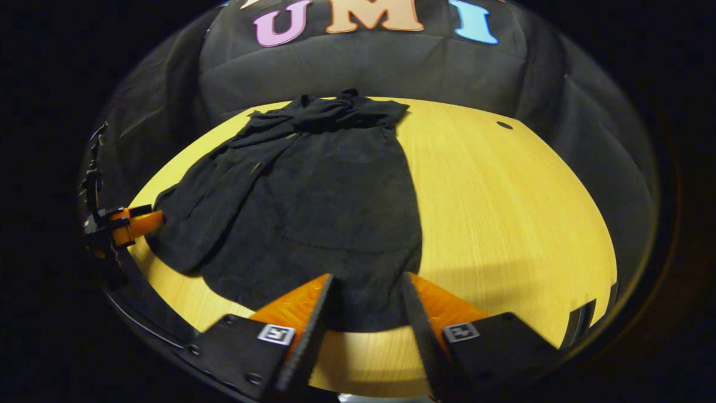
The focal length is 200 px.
Who's farther from the camera here, the spot at (268, 127) or the spot at (490, 86)?
the spot at (490, 86)

Using depth, how far is the spot at (490, 86) from the spot at (268, 127) (mm)? No need to be exact.
796 mm

Give the depth of the spot at (213, 306) relative to the camera. I need it in mm. No need to be exact.
132 mm

What is the range offset of the spot at (468, 116) behind the spot at (228, 235) (mm)? No need to be exact.
316 mm

Camera distance of the spot at (262, 266) (mm)? No need to be exact.
169 mm

